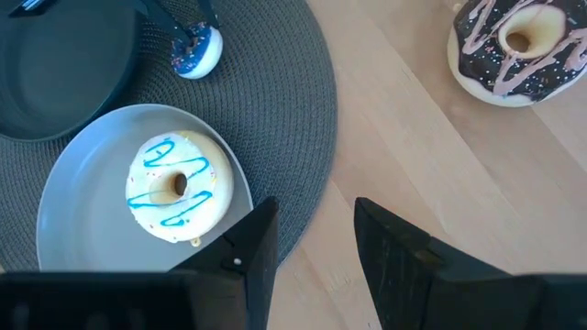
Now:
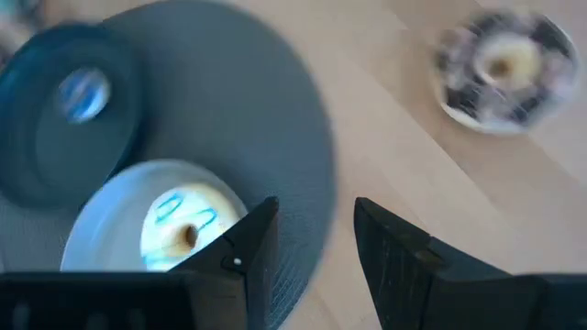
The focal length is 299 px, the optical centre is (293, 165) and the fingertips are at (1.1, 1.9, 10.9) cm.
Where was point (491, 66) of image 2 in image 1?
[513, 35]
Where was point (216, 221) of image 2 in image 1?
[208, 170]
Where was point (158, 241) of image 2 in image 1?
[145, 186]
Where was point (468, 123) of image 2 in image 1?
[477, 92]
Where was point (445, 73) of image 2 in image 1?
[461, 38]
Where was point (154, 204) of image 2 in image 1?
[143, 148]
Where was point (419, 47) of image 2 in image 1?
[440, 8]
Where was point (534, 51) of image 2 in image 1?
[559, 23]
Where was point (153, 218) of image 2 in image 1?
[141, 162]
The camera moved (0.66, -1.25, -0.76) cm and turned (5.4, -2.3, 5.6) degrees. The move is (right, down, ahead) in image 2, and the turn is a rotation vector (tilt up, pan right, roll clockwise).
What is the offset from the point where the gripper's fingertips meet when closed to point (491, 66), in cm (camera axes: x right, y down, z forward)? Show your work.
In image 1: (513, 35)
Lens distortion: small
Corrected for the turn = (513, 35) rotated by (-5.4, 2.3, -5.6) degrees = (510, 43)
Shift in y = 43 − 66 = -23 px
Pixels from centre = 43 − 165 = -122 px
Depth = (focal length × move down − pixels from centre × move ahead) ÷ shift = (299 × (-1.25) − (-122) × (-0.76)) ÷ (-23) = (-373.75 − 92.72) ÷ (-23) = -466.47 ÷ (-23) = 20.3 cm
Right of the camera ≈ 13.7 cm
Down from the camera ≈ -6.8 cm
Offset = (right, down, depth) − fingertips = (13.7, -6.8, 20.3) − (1.1, 1.9, 10.9) = (12.6, -8.7, 9.4) cm
Would the fingertips close on that exact spot? no
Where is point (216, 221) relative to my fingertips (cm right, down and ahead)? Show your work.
In image 1: (208, 170)
Lens distortion: small
Corrected for the turn = (208, 170) rotated by (-5.4, 2.3, -5.6) degrees = (223, 206)
Shift in y = 206 − 221 = -15 px
Pixels from centre = 206 − 165 = 41 px
Depth = (focal length × move down − pixels from centre × move ahead) ÷ shift = (299 × (-1.25) − 41 × (-0.76)) ÷ (-15) = (-373.75 − (-31.16)) ÷ (-15) = -342.59 ÷ (-15) = 22.8 cm
Right of the camera = (x − centre x) × depth ÷ focal length = (216 − 293) × 22.8 ÷ 299 = -5.9 cm
Down from the camera = (y − centre y) × depth ÷ focal length = (221 − 165) × 22.8 ÷ 299 = 4.3 cm
Offset = (right, down, depth) − fingertips = (-5.9, 4.3, 22.8) − (1.1, 1.9, 10.9) = (-7.0, 2.4, 11.9) cm
Would the fingertips close on that exact spot? no
